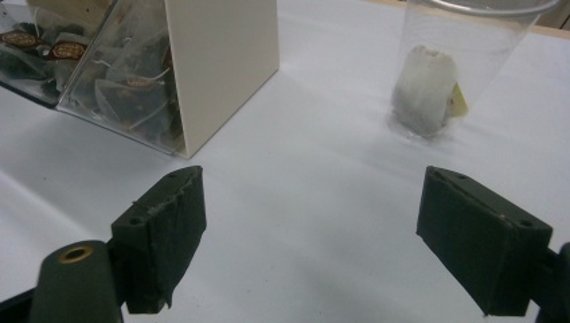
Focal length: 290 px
The white tea bag at (424, 90) sits 17.7 cm from the camera.
Along the optical axis, the spot at (287, 158) is offset behind the spot at (74, 260) by 14.2 cm.
Of the spot at (98, 236) and the spot at (386, 82), the more remote from the camera is the spot at (386, 82).
